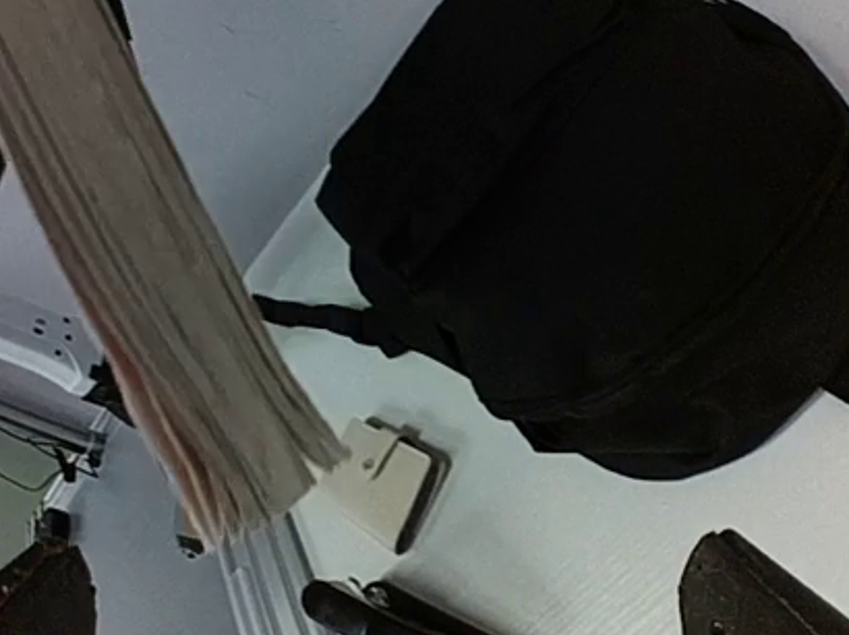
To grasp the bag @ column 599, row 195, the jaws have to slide right.
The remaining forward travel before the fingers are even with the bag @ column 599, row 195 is 10.5in.
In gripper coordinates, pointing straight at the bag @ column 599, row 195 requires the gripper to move down.
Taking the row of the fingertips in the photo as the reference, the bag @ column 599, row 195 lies above it.
